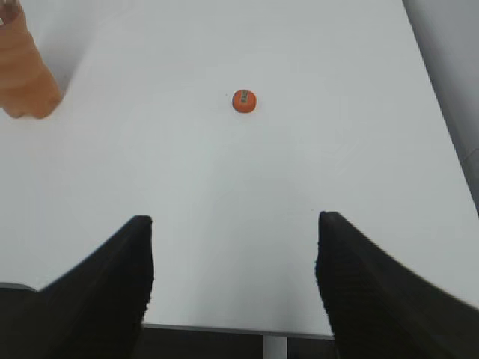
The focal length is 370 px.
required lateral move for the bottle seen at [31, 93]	Left.
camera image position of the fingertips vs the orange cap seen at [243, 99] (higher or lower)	Lower.
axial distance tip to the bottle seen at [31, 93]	295 mm.
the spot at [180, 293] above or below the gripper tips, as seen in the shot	Below.
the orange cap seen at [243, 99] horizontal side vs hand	Right.
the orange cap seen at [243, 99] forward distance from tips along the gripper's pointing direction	330 mm.
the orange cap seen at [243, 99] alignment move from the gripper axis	13 mm right, then 35 mm down.
